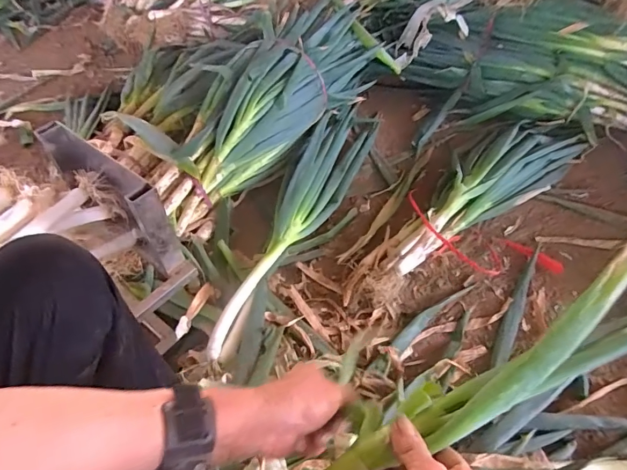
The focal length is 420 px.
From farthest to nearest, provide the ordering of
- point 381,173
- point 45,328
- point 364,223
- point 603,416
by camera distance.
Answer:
1. point 381,173
2. point 364,223
3. point 603,416
4. point 45,328

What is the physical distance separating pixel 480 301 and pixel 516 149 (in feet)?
1.431

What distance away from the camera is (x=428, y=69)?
1.258m

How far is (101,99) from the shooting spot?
1.318m

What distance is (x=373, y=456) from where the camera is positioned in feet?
1.107

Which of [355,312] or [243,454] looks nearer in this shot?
[243,454]

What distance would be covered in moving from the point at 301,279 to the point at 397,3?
0.910 meters

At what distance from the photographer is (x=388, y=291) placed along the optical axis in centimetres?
86.2

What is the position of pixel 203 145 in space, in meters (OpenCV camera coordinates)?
(-0.258, -0.212, 0.988)

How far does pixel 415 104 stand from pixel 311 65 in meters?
0.382

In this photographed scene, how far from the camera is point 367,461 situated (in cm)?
33.6

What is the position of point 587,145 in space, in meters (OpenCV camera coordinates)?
(0.739, -0.241, 1.132)

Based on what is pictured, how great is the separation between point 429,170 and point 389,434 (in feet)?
2.889

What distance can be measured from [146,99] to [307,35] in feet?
1.589

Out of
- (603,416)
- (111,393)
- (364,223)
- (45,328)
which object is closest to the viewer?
(111,393)

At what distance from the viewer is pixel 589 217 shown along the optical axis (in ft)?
3.383

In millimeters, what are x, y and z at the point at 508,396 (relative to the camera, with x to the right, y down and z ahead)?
(160, 133, 345)

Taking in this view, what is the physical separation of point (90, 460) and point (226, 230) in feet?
2.440

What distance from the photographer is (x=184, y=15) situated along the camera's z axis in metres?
1.357

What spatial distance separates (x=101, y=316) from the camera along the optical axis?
0.429 metres

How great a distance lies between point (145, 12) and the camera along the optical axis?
1.475m

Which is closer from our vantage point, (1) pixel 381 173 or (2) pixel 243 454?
(2) pixel 243 454

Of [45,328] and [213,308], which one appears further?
[213,308]
